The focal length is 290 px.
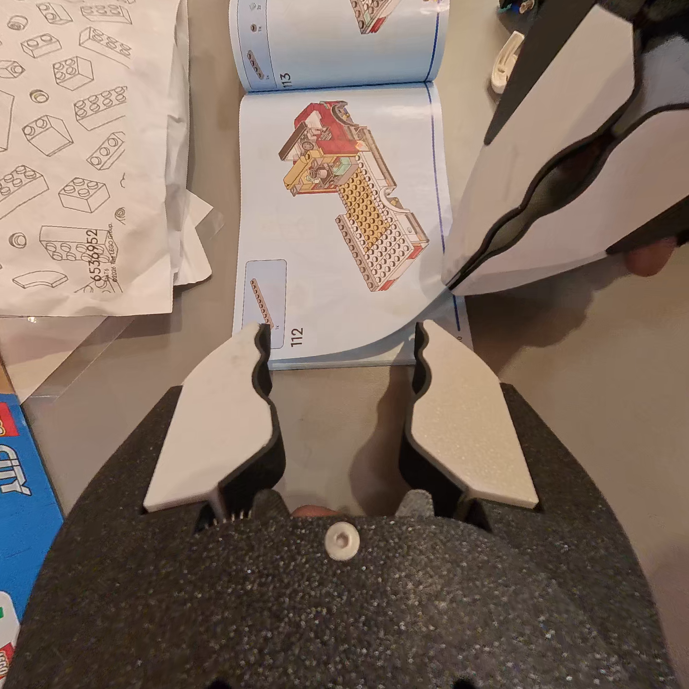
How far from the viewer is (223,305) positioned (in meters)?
0.17

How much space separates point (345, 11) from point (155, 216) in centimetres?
15.7

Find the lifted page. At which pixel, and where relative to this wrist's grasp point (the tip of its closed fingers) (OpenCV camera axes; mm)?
(373, 238), offset (18, -53, 27)

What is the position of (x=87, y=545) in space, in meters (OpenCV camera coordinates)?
(-0.047, 0.036, 0.052)

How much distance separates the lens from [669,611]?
0.13 meters

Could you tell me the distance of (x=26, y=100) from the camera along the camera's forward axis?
13.7 cm

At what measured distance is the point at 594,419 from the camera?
14.6 centimetres

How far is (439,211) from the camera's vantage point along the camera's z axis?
174 millimetres

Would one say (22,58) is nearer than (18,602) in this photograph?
No

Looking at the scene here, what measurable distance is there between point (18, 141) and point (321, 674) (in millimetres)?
225

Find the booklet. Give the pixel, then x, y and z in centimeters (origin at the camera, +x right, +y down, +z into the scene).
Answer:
(335,359), at (-0.5, 0.8, 15.5)

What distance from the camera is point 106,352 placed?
0.16 metres

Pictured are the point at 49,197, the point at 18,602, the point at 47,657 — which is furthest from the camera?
the point at 49,197

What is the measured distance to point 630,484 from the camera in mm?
139

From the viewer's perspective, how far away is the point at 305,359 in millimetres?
155

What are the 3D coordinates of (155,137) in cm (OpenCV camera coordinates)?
(-9.9, -10.8, 15.1)

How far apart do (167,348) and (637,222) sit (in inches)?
8.30

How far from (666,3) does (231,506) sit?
0.17 m

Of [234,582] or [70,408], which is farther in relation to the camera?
[70,408]
